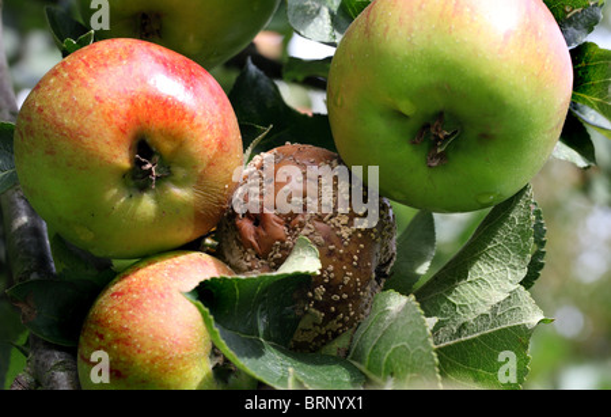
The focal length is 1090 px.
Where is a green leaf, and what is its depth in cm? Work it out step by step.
Position in the image: (486, 296)
Opposite edges: (463, 382), (524, 188)
Size in the image = √((524 - 463)² + (382 - 188)²) = 203 px
Physical size ≈ 7.0 cm
Distance from the camera = focal length · physical size / size in the image = 1090 · 7.0 / 203 = 37.6 cm
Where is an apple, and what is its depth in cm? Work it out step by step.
Position in the image: (126, 148)
Opposite edges: (15, 129), (238, 167)
Size in the image = √((238 - 15)² + (167 - 129)²) = 226 px
Physical size ≈ 7.1 cm
Distance from the camera = focal length · physical size / size in the image = 1090 · 7.1 / 226 = 34.2 cm
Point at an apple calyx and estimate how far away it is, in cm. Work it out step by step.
Position in the image: (436, 140)
Opposite edges: (433, 167), (441, 112)
Size in the image = √((441 - 433)² + (167 - 112)²) = 56 px
Physical size ≈ 1.8 cm
Distance from the camera = focal length · physical size / size in the image = 1090 · 1.8 / 56 = 35.0 cm
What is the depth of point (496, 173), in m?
0.350
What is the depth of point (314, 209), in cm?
35.9
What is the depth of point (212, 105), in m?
0.354
